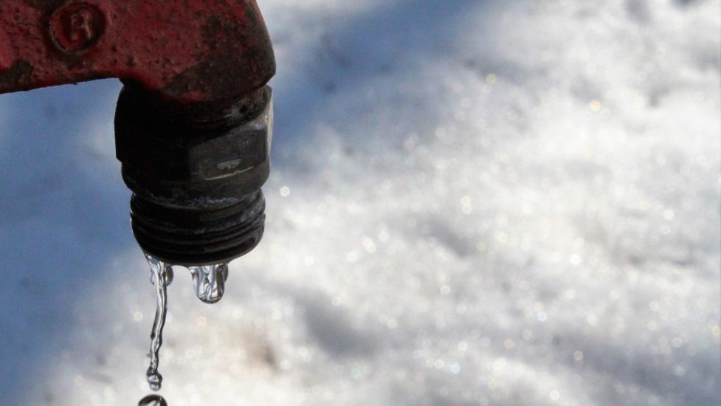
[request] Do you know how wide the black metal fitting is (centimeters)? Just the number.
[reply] 3.2
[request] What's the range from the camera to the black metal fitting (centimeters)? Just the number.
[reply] 32.4
